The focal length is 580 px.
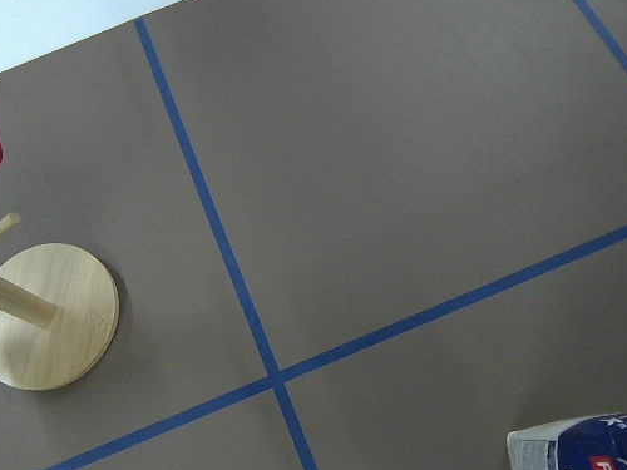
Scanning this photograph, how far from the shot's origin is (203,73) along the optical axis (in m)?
0.57

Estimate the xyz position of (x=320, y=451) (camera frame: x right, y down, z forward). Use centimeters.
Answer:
(0.5, 16.7, 44.4)

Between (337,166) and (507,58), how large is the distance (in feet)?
0.62

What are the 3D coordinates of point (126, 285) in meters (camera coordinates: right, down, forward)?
(-0.164, 0.044, 0.501)

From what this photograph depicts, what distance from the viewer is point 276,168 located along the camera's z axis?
532 mm

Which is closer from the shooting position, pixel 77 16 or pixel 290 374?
pixel 290 374

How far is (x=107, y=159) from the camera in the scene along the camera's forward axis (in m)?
0.55

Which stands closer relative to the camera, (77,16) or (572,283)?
(572,283)

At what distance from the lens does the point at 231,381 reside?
0.47 meters

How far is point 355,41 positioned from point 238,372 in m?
0.33

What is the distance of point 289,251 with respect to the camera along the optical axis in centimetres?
50.3

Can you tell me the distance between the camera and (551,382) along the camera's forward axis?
17.87 inches

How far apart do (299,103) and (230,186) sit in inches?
4.10

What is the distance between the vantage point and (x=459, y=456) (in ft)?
1.44

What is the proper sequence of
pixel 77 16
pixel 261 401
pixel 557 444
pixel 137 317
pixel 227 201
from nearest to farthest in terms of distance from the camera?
pixel 557 444, pixel 261 401, pixel 137 317, pixel 227 201, pixel 77 16

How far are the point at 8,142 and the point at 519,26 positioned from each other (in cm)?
50.4

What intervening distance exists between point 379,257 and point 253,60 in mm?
234

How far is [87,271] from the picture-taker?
0.49 meters

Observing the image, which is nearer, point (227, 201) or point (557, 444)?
point (557, 444)

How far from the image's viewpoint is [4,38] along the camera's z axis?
2.268 ft

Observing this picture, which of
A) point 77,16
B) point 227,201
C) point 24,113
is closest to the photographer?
point 227,201

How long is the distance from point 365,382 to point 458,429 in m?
0.08

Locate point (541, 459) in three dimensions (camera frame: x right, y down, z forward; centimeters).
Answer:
(14.0, 13.8, 36.2)
